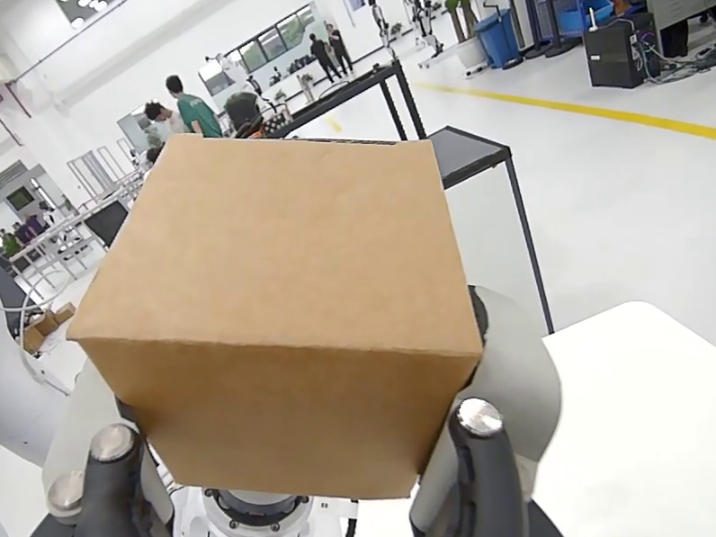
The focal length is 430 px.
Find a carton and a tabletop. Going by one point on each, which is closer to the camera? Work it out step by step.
Carton: at (287, 332), depth ≈ 8.1 cm
Tabletop: at (664, 447), depth ≈ 52.2 cm
Compare the depths: 8.1 < 52.2
Answer: carton
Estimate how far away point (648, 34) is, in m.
2.987
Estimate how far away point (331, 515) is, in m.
0.296
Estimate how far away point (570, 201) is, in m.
2.371
